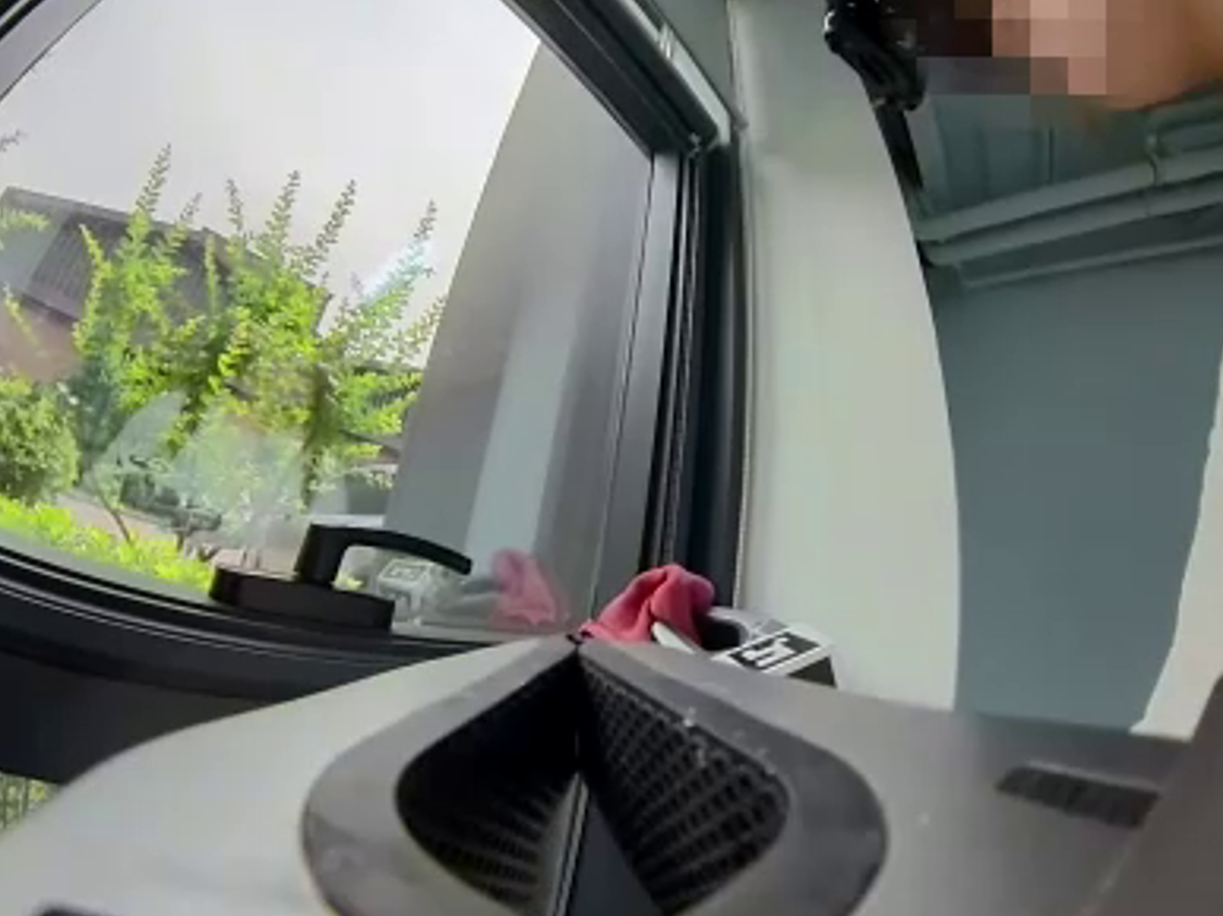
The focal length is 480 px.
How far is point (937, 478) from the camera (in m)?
0.386
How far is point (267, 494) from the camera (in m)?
0.306
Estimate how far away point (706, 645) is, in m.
0.419
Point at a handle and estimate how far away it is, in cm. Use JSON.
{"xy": [377, 538], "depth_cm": 30.3}
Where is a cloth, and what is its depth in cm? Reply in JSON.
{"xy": [658, 601], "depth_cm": 43.2}
